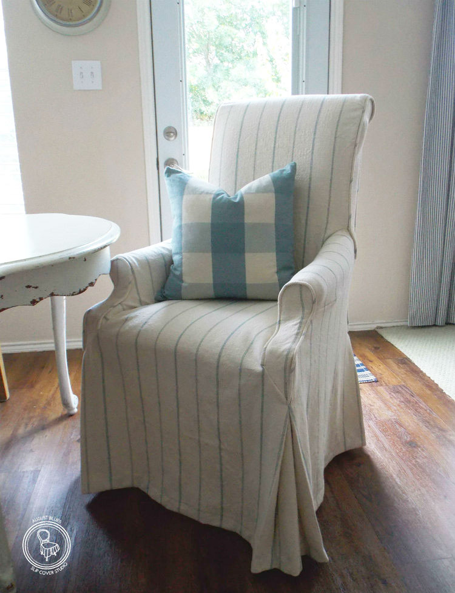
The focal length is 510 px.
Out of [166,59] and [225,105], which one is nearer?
[225,105]

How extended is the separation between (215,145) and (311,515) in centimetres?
114

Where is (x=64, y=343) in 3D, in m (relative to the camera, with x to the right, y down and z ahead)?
(-0.53, 0.15, 1.65)

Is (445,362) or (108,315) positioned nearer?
(108,315)

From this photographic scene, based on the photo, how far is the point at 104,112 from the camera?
6.81ft

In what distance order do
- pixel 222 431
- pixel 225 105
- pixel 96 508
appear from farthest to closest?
pixel 225 105 → pixel 96 508 → pixel 222 431

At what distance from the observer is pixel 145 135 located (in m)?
2.12

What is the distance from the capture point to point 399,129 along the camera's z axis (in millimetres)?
2223

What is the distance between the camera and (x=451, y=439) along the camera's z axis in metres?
1.55

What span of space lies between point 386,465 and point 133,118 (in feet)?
5.25

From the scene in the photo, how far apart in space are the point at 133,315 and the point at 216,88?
1238mm

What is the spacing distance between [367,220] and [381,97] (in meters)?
0.52

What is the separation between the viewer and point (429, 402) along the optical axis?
5.82ft

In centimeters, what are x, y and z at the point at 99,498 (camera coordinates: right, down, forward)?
(-34, 53, 135)

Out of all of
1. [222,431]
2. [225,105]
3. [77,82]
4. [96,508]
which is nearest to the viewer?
[222,431]

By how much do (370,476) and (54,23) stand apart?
194 centimetres

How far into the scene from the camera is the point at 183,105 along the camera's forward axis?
2104 millimetres

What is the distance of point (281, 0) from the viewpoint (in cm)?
205

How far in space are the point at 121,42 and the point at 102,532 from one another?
5.74 feet

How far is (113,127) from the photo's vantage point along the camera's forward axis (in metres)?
2.10

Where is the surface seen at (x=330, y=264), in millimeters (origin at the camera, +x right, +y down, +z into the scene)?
(241, -73, 1191)

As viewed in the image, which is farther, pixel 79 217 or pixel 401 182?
pixel 401 182

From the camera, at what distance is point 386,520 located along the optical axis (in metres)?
1.24
